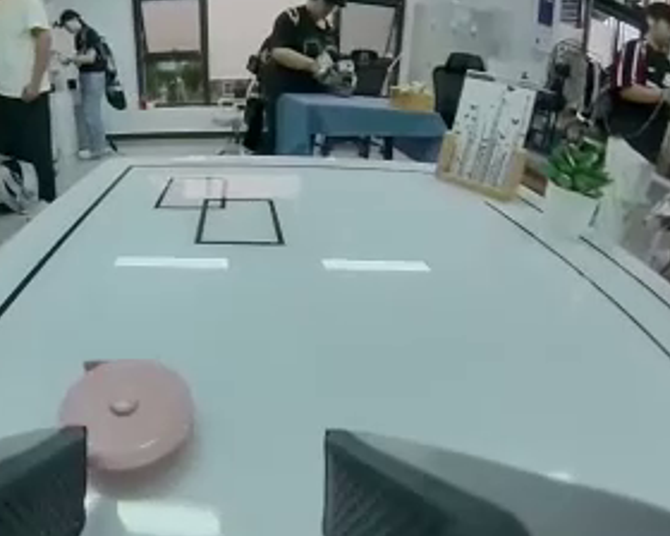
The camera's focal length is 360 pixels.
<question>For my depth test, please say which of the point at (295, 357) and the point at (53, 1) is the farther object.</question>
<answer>point at (53, 1)</answer>
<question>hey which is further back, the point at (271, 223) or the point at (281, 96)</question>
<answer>point at (281, 96)</answer>
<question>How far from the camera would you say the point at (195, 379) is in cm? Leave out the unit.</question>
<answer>15.0</answer>
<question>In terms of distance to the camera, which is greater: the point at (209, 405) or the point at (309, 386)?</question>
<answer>point at (309, 386)</answer>
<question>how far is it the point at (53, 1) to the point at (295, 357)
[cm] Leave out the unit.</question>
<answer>526.2</answer>
